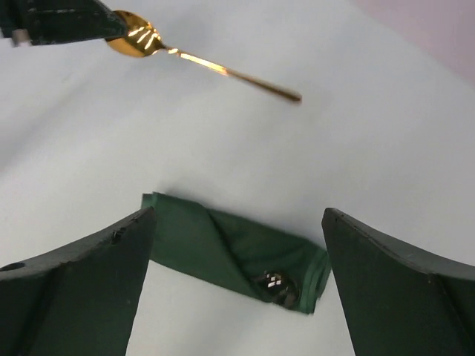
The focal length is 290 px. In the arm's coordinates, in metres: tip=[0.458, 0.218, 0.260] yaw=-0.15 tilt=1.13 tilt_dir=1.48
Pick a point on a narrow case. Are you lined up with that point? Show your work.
Narrow case: pixel (223, 245)
Where the gripper would land, going straight down: (264, 236)
Error right in the picture ~ -0.055 m
Error up in the picture ~ -0.010 m
Picture right, in the arm's axes = (cos(yaw), sin(yaw)) = (cos(-0.15), sin(-0.15)) = (0.989, -0.149)
Picture up, in the arm's axes = (-sin(yaw), cos(yaw)) = (0.149, 0.989)
Move = error right * picture right + error up * picture up = -0.055 * (0.989, -0.149) + (-0.010) * (0.149, 0.989) = (-0.056, -0.002) m
Target = tip + move = (0.458, 0.218) + (-0.056, -0.002) = (0.402, 0.216) m
Length of the move = sqrt((-0.056)**2 + (-0.002)**2) = 0.056 m
Lined up (within 0.02 m)? 0.056 >= 0.02, so no
